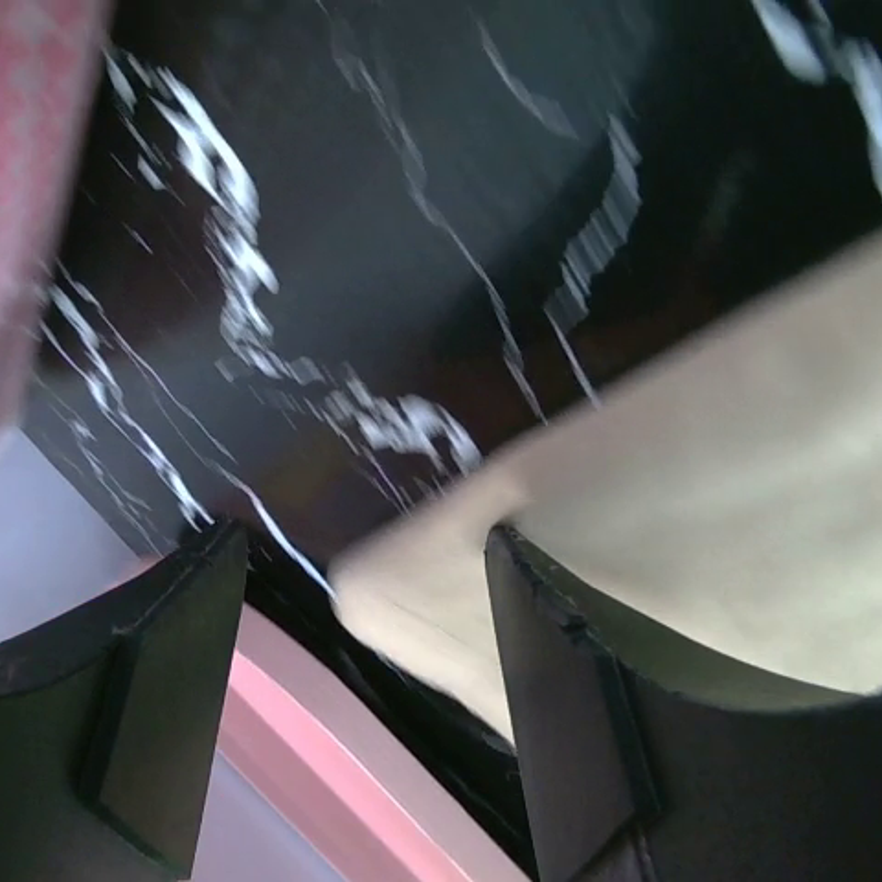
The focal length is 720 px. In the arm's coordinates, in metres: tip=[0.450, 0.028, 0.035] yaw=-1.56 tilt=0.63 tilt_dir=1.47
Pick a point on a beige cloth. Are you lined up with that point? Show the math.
Beige cloth: pixel (757, 491)
Where the gripper would land if it went straight down: (425, 475)
Offset right in the picture ≈ 0.059 m
Offset up in the picture ≈ 0.037 m, ignoring height (the point only appears below the landing spot because of the viewpoint)
Picture right, in the arm's axes = (cos(yaw), sin(yaw)) = (cos(-1.56), sin(-1.56)) = (0.011, -1.000)
Picture up, in the arm's axes = (-sin(yaw), cos(yaw)) = (1.000, 0.011)
Move = offset right × picture right + offset up × picture up = 0.059 × (0.011, -1.000) + 0.037 × (1.000, 0.011) = (0.038, -0.059) m
Goal = tip + move = (0.450, 0.028) + (0.038, -0.059) = (0.488, -0.031) m
Length of the move = √(0.038² + (-0.059)²) = 0.070 m
Lined up (within 0.02 m)? 0.070 ≥ 0.02, so no
